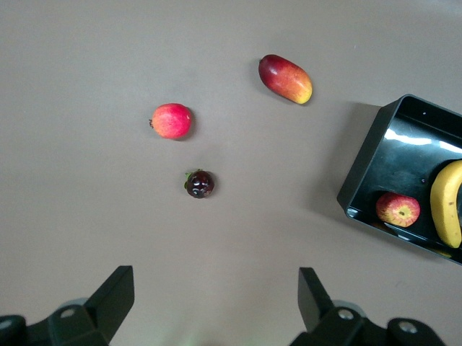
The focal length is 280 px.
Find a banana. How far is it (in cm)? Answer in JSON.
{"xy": [447, 202], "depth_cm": 55.0}
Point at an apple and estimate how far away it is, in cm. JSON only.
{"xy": [398, 210], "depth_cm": 54.0}
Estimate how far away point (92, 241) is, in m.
0.681
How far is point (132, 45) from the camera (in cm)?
60.5
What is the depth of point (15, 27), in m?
0.623
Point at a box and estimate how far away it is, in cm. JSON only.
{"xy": [365, 165], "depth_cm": 52.4}
